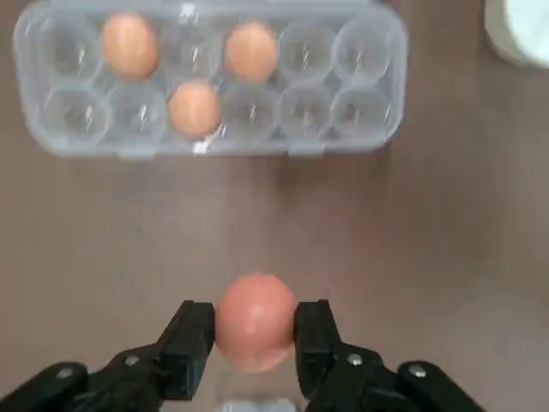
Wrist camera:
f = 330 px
Prompt: Say the depth of the point at x=190, y=149.
Response: about 27.2 cm

Prompt: Say the depth of the point at x=274, y=36.
Response: about 25.5 cm

Prompt: Say the depth of the point at x=76, y=384.
Response: about 8.3 cm

Prompt: Say the depth of the point at x=192, y=318.
Response: about 11.9 cm

Prompt: Say the depth of the point at x=316, y=283.
Response: about 34.9 cm

Prompt: Say the depth of the point at x=174, y=36.
Response: about 26.7 cm

Prompt: Please tell me the depth of the point at x=322, y=72 as seen from the camera.
Response: about 28.1 cm

